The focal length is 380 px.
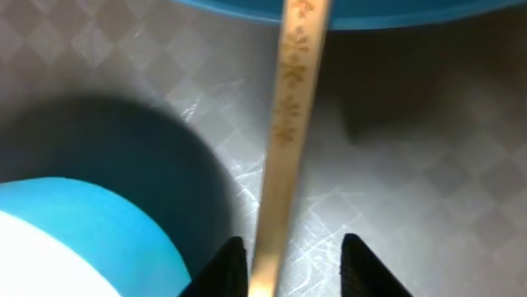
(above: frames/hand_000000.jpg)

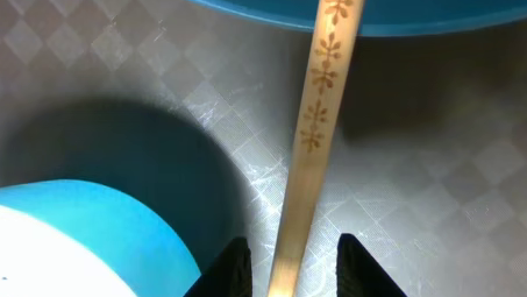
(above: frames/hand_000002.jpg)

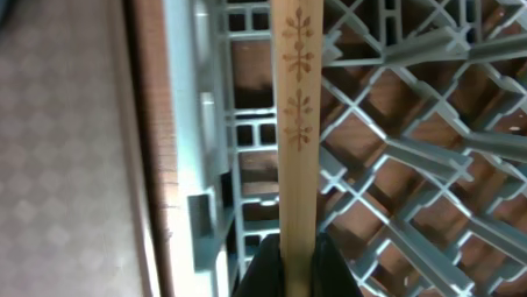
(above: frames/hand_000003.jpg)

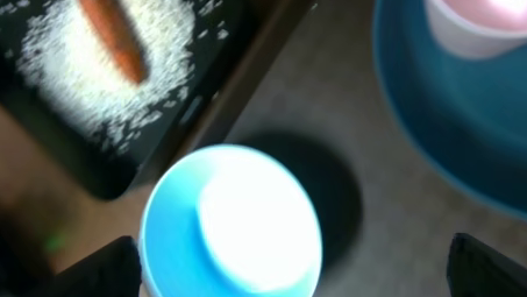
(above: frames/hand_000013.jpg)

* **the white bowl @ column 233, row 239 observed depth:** 11 inches
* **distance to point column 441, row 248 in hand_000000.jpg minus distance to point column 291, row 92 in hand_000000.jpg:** 2 inches
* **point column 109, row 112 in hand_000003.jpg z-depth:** 9 inches
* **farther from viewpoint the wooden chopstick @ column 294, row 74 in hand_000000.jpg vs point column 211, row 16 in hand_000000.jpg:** Point column 211, row 16 in hand_000000.jpg
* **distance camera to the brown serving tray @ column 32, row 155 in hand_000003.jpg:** 9 inches
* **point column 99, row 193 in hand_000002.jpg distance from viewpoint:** 5 inches
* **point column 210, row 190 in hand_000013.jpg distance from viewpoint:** 11 inches
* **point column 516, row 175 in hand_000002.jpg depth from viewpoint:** 5 inches
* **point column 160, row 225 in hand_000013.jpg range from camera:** 10 inches
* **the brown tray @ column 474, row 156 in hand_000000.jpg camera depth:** 5 inches
